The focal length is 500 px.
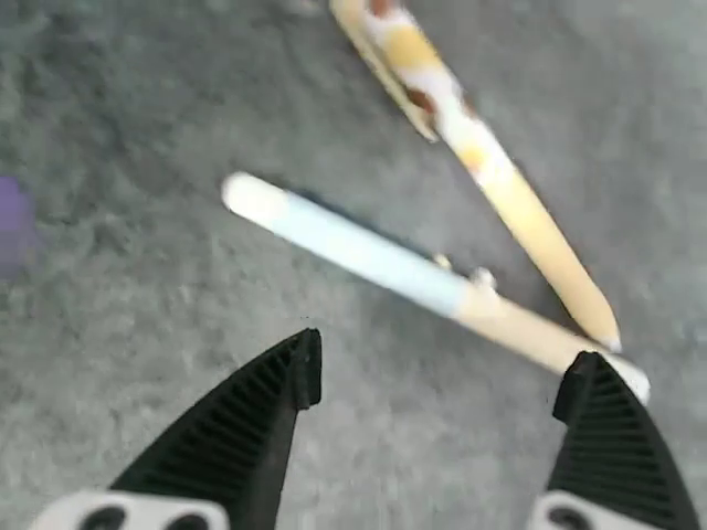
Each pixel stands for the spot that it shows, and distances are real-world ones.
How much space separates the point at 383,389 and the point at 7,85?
5.49 inches

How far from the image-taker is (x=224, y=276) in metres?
0.150

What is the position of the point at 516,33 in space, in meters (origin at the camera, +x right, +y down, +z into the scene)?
(0.043, -0.065, 0.140)

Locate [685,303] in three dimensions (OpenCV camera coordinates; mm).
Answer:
(105, 12, 164)

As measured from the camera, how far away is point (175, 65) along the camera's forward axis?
0.446 feet

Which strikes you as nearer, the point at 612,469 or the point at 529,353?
the point at 612,469

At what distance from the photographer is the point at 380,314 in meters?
0.157

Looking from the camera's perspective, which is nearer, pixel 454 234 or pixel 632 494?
pixel 632 494

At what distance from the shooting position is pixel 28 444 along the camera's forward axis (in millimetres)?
159

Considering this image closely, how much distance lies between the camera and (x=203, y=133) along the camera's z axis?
0.140 metres

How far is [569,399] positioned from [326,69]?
0.343 feet

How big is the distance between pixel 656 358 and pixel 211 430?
0.148 metres

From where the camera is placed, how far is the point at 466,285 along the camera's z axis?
153 mm

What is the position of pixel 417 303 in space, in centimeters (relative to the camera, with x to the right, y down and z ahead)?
(1.7, 1.2, 15.6)

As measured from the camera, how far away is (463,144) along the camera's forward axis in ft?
0.473

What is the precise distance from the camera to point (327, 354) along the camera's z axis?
0.521 feet

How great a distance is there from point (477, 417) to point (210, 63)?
0.137 m

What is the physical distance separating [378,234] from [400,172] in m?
0.019

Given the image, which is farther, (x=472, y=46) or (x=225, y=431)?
(x=472, y=46)

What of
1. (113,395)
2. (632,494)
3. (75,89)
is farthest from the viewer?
(113,395)

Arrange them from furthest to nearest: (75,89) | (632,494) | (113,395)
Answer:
(113,395) → (75,89) → (632,494)

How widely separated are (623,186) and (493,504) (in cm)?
11.7

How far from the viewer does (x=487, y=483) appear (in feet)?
0.575
